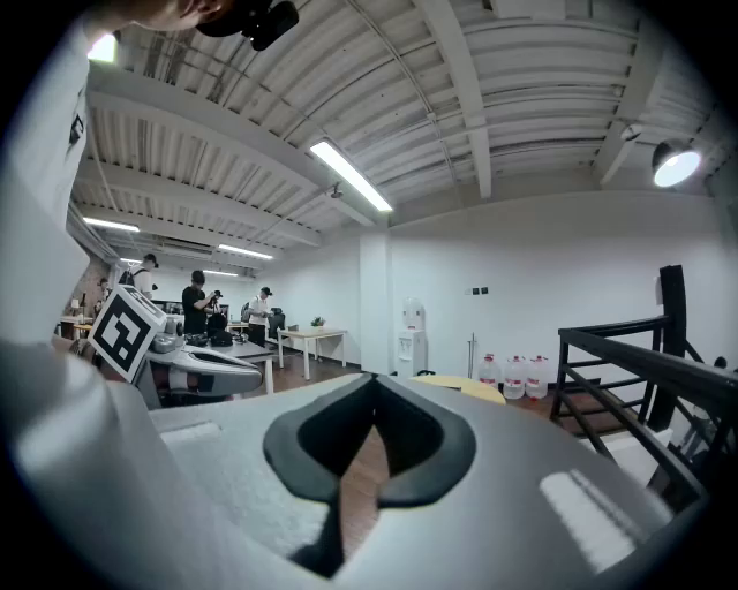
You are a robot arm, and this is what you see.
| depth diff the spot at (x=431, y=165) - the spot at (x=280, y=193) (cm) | -43 |
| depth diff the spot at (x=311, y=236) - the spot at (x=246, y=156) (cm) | 228 |
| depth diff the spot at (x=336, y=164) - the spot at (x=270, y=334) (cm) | -282 |
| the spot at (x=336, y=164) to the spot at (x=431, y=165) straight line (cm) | 127 |
